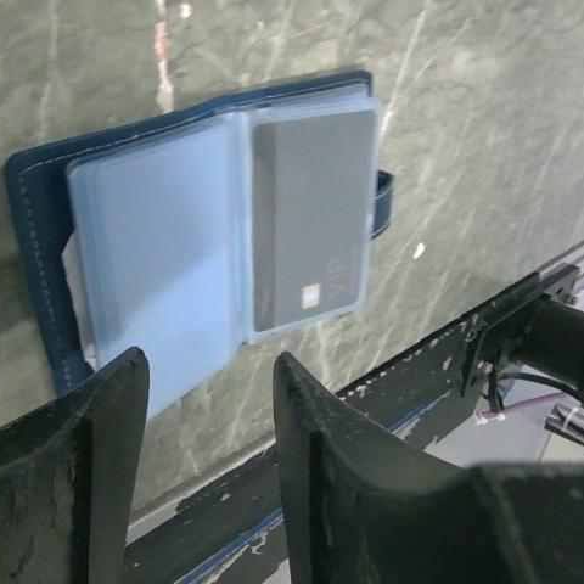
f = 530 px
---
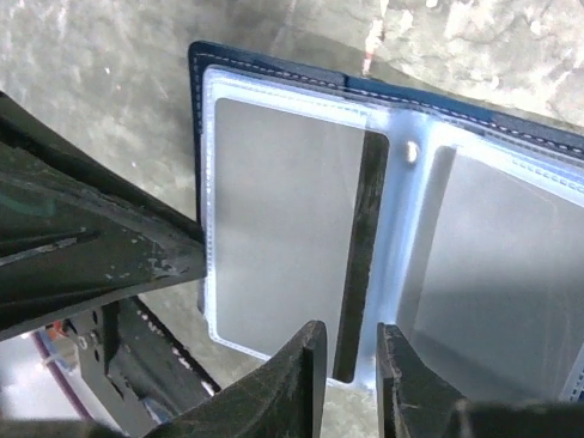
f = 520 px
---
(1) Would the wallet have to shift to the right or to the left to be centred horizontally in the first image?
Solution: right
